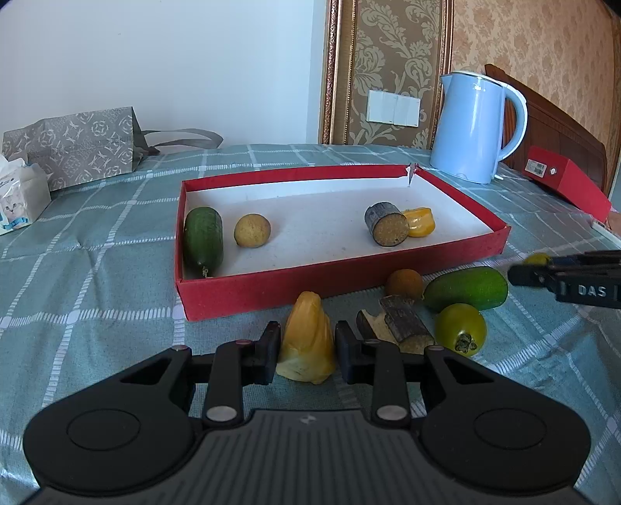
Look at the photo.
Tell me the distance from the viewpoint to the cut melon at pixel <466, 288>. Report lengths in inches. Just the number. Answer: 7.3
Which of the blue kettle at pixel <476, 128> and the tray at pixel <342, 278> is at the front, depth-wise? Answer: tray
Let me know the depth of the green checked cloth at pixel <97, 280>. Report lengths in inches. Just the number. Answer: 7.8
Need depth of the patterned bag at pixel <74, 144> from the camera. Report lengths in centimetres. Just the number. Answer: 34.7
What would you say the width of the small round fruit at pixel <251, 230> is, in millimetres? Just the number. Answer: 32
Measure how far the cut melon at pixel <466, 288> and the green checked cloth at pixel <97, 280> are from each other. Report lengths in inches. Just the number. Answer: 11.5
